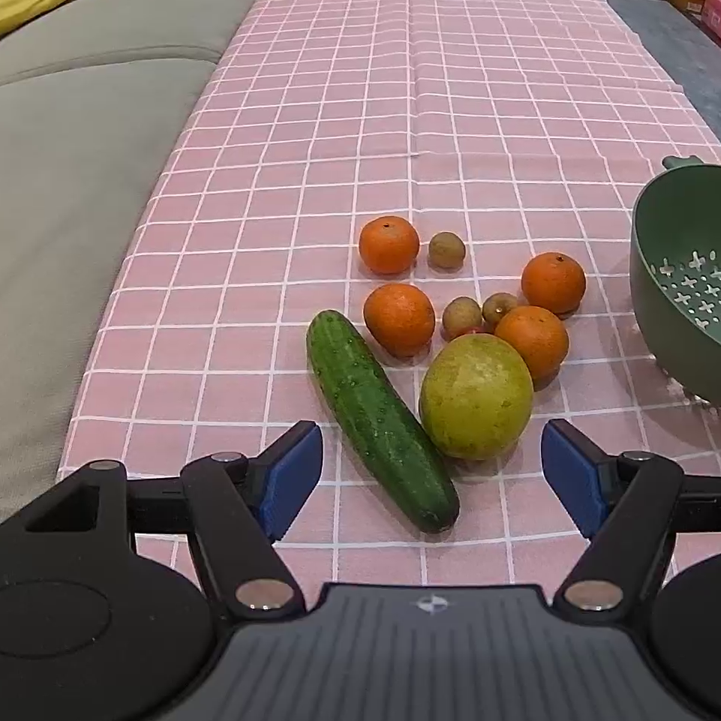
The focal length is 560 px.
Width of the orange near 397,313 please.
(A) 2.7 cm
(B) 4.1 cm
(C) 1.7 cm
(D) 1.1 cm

(B) 4.1 cm

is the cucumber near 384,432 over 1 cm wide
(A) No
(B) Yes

(B) Yes

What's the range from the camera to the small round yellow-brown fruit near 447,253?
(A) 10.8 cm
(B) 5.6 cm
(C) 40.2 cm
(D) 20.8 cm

(C) 40.2 cm

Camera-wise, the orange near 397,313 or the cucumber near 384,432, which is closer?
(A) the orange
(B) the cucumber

(B) the cucumber

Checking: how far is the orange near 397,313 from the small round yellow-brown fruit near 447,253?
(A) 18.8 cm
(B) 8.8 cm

(B) 8.8 cm

